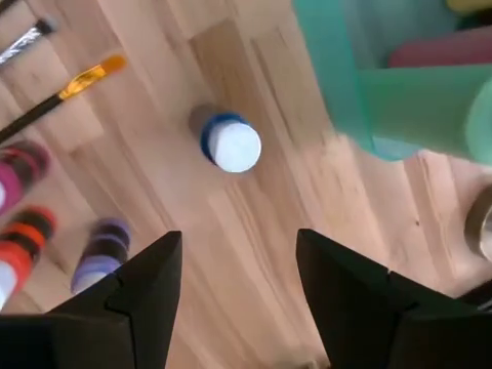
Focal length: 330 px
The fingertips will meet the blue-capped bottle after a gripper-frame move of 0.003m left, 0.014m up and 0.077m forward.
